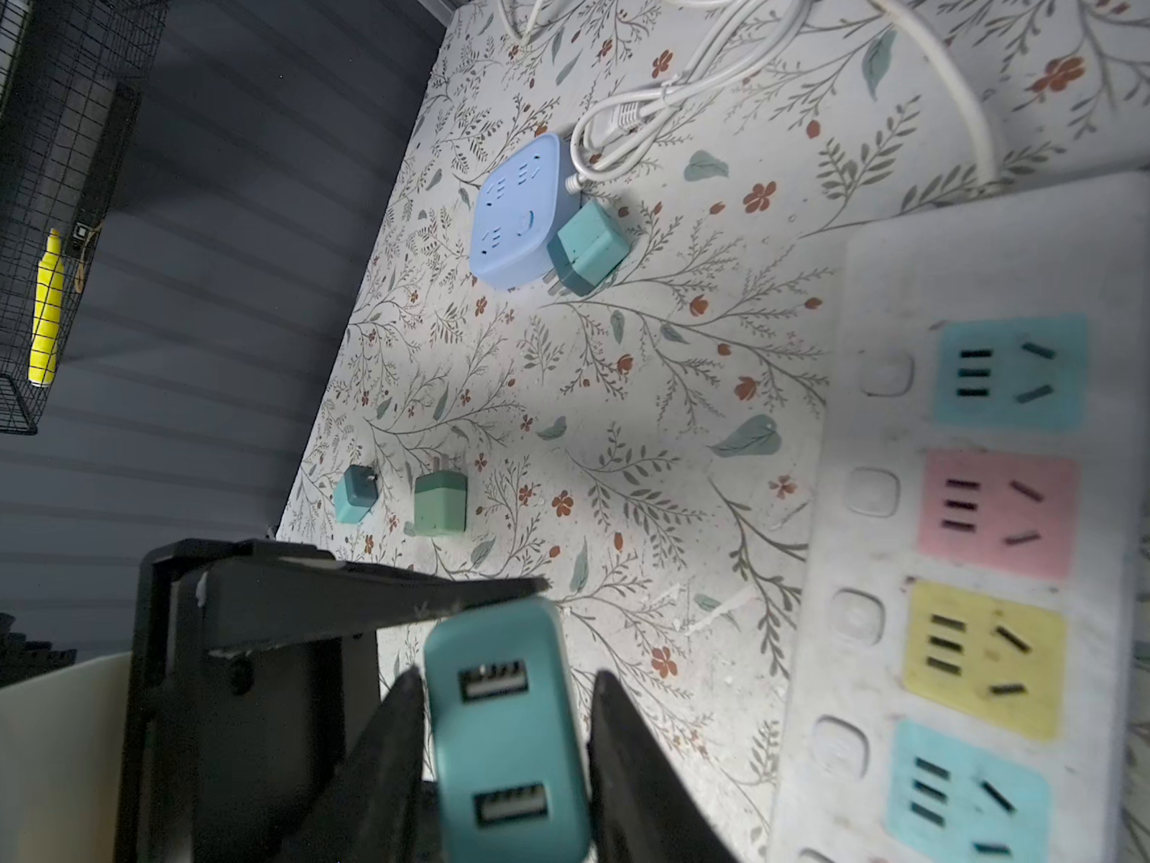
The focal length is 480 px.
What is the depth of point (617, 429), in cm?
30.0
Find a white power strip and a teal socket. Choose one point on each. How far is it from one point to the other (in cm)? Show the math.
White power strip: at (955, 744), depth ≈ 14.7 cm
Teal socket: at (509, 762), depth ≈ 8.2 cm
Offset in the image plane ≈ 14.1 cm
Depth offset = 14.7 - 8.2 = 6.5 cm
Straight-line distance = √(offset in the image plane² + depth offset²) = √(14.1² + 6.5²) = 15.5 cm
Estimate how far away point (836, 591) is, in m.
0.177
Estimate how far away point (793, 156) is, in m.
0.254
